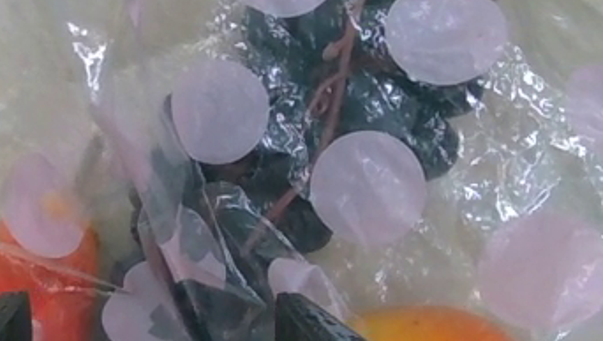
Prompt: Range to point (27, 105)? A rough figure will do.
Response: about 8 in

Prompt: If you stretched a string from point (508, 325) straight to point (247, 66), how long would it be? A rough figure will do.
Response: about 3 in

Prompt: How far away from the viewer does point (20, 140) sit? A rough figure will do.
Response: about 8 in

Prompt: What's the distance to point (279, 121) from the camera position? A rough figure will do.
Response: about 7 in

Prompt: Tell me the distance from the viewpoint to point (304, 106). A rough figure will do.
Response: about 7 in

